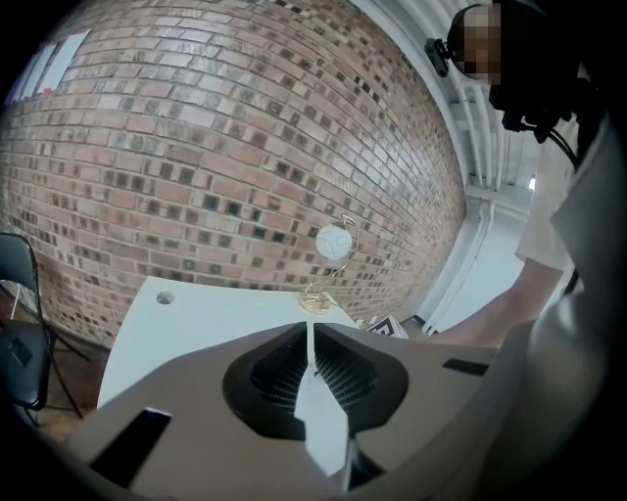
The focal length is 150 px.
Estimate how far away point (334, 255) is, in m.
0.537
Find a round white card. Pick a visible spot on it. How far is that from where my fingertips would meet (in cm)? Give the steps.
Where the fingertips would meet: pixel (318, 314), depth ≈ 11.0 cm
Round white card: pixel (334, 243), depth ≈ 51.9 cm
Forward = object depth - fingertip depth = 51.9 - 11.0 = 40.9 cm
Right of the fingertips ≈ 8.4 cm
Down from the fingertips ≈ -6.8 cm
Total distance = √(forward² + right² + down²) = √(40.9² + 8.4² + (-6.8)²) = 42.3 cm
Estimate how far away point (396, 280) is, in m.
1.250
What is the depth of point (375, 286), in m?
1.096
